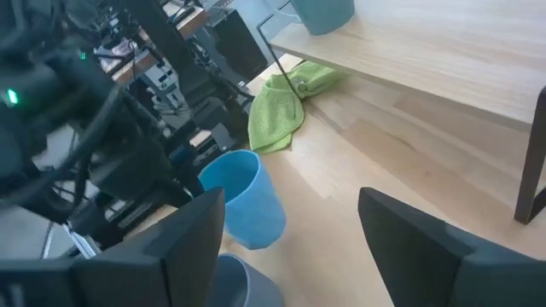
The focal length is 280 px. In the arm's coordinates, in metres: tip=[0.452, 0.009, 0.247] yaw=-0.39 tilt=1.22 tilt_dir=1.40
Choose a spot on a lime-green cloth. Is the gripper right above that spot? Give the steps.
Lime-green cloth: at (275, 118)
Going straight down, the gripper lands: below the picture
Error right in the picture: about -0.122 m
Error up in the picture: about 0.366 m
Picture right, in the arm's axes = (cos(yaw), sin(yaw)) = (cos(-0.39), sin(-0.39)) = (0.925, -0.380)
Picture up, in the arm's axes = (-sin(yaw), cos(yaw)) = (0.380, 0.925)
Move = error right * picture right + error up * picture up = -0.122 * (0.925, -0.380) + 0.366 * (0.380, 0.925) = (0.026, 0.385) m
New position = tip + move = (0.452, 0.009) + (0.026, 0.385) = (0.478, 0.394) m
Distance to move = sqrt(0.026^2 + 0.385^2) = 0.386 m
Lined up (within 0.02 m)? 0.386 >= 0.02, so no
